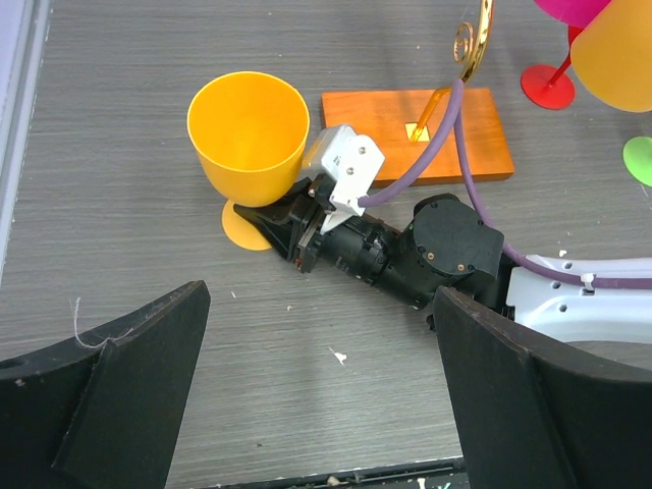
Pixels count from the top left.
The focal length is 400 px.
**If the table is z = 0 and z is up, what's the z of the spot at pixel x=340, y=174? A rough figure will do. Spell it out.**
One hundred sixty-three millimetres.

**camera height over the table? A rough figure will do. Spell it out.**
Three hundred ninety-nine millimetres.

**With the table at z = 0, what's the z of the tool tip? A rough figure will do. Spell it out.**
Two hundred fifty-three millimetres.

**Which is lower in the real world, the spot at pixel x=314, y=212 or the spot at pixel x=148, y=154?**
The spot at pixel x=148, y=154.

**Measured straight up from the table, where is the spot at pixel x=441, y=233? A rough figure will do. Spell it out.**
One hundred fifty-two millimetres.

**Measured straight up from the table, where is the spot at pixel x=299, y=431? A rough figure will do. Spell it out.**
Zero millimetres.

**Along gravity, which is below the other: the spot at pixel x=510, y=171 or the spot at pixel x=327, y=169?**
The spot at pixel x=510, y=171.

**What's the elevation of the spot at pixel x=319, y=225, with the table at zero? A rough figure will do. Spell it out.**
One hundred five millimetres.

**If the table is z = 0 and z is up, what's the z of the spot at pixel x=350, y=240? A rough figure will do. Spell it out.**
Eighty-seven millimetres.

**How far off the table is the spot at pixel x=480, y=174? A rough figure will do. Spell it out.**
Nineteen millimetres.

